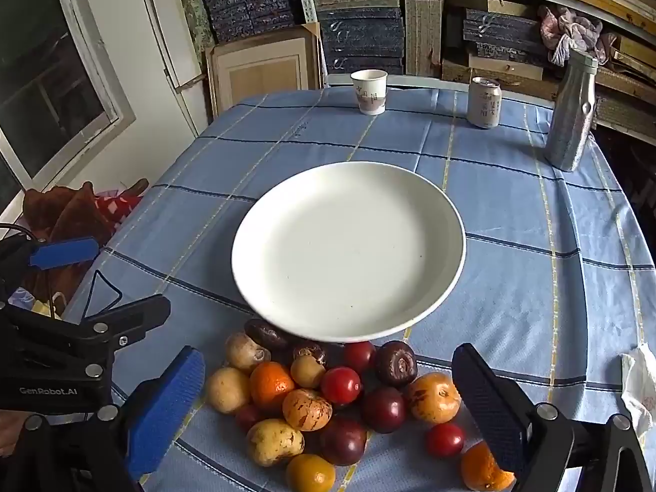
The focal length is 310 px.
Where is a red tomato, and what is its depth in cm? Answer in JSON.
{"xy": [340, 386], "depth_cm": 22.0}
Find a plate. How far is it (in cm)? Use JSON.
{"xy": [351, 250], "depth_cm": 35.3}
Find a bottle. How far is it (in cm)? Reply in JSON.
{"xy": [573, 112], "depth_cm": 32.9}
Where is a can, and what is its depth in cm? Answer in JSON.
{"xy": [484, 97], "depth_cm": 45.0}
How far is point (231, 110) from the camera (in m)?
0.70
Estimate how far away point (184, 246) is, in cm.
41.6
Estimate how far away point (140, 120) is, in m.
1.17
